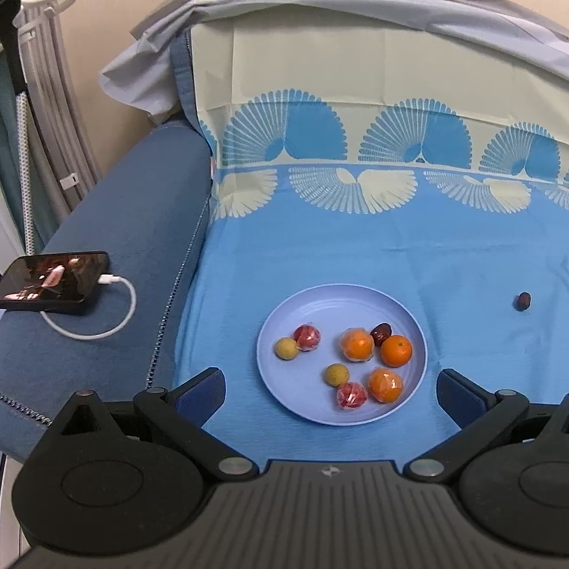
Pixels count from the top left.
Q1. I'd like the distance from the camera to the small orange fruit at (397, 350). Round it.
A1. 37 cm.

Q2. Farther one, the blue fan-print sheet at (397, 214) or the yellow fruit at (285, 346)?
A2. The blue fan-print sheet.

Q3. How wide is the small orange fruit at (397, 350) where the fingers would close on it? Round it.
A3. 4 cm.

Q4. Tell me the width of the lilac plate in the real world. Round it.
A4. 20 cm.

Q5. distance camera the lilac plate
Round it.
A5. 43 cm.

